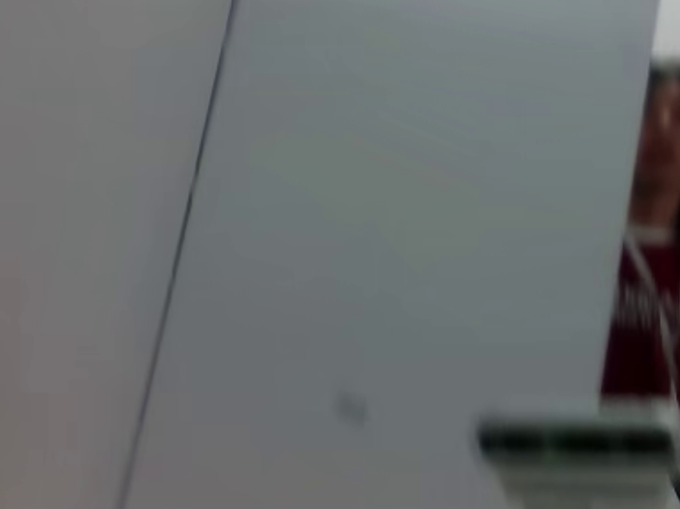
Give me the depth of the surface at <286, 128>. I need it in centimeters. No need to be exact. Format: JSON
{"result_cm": 106}

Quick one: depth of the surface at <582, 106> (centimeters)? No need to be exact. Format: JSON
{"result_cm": 100}

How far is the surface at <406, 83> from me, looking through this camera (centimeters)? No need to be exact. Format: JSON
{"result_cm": 104}

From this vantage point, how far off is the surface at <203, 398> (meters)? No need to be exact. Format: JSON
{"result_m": 1.02}

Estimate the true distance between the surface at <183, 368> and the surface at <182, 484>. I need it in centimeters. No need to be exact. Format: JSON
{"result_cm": 11}

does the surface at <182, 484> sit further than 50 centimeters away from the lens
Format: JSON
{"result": true}

